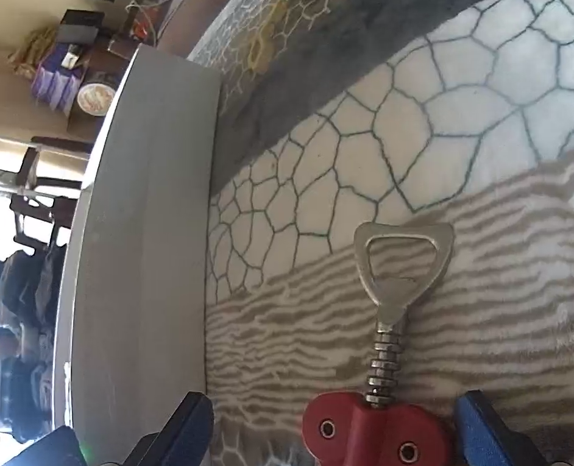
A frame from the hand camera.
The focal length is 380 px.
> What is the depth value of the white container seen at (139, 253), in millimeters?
257
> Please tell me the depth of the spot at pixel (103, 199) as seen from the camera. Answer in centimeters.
25.1
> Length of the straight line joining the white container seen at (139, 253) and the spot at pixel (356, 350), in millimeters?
178
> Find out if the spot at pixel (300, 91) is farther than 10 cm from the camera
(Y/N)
Y
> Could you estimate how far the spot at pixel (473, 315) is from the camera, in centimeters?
10.9
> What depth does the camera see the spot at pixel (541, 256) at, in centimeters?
9.4
